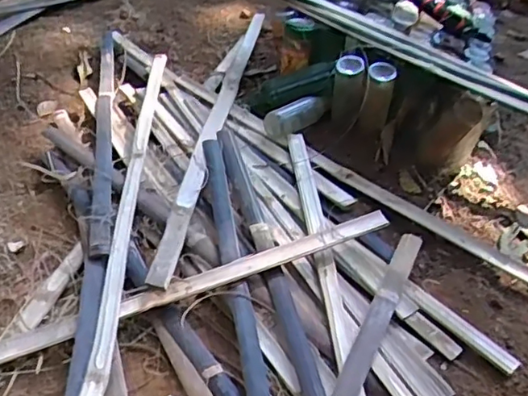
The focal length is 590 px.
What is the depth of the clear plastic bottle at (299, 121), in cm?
129.6
